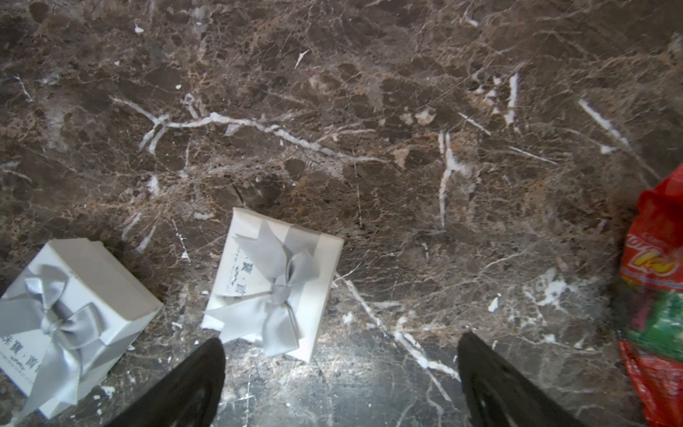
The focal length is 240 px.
> How far does the camera sit from the white bow box seen at (100, 282) in cm?
~16.0 centimetres.
> is the white bow box seen at (100, 282) left of the jaws
Yes.
